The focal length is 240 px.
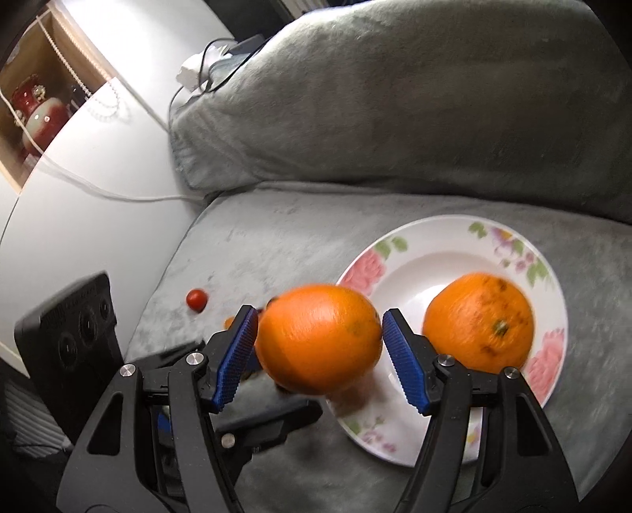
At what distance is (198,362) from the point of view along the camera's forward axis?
7.2 cm

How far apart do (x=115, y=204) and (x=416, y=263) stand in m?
0.52

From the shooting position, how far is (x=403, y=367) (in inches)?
3.36

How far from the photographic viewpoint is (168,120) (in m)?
0.39

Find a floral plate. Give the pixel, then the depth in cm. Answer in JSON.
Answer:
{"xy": [415, 253], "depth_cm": 18.6}

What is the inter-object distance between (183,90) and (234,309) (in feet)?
1.54

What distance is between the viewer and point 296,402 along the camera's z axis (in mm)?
102

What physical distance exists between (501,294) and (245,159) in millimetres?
377

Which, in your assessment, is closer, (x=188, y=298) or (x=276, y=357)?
(x=276, y=357)

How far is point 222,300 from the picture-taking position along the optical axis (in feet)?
0.99

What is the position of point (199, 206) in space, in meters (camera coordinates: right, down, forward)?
(-0.271, -0.097, 0.509)

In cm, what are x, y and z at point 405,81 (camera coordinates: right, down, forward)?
(6.6, -12.6, 14.2)

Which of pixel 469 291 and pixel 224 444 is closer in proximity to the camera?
pixel 224 444

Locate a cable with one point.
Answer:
[141,199]

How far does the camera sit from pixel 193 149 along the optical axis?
40.2 cm

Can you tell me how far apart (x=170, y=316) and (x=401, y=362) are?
385mm

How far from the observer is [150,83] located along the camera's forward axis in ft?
1.09

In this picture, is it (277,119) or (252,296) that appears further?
(252,296)

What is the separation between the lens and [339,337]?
0.348 ft
